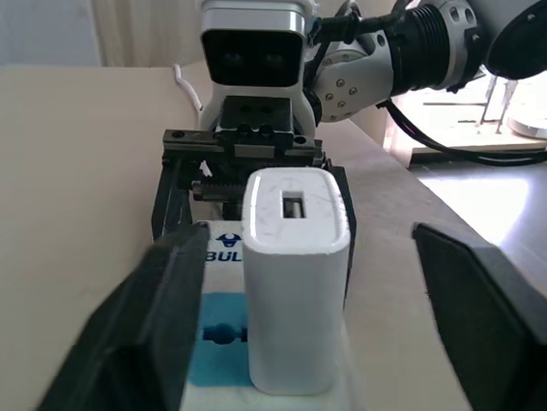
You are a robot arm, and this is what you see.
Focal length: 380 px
estimated depth of the white charger located at (296,278) (centimetres): 9
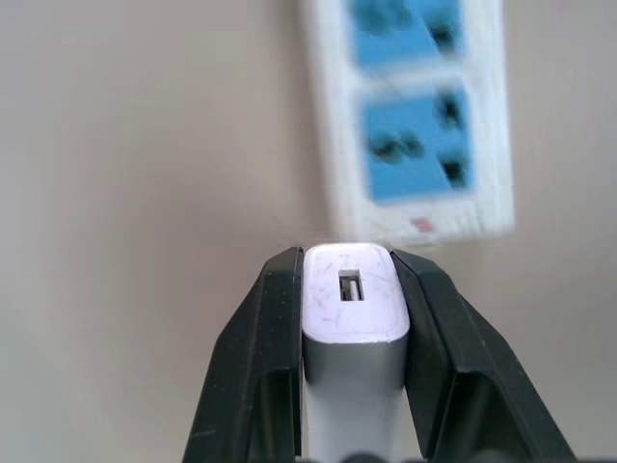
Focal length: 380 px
estimated depth of the white charger located at (349,300) (centimetres): 9
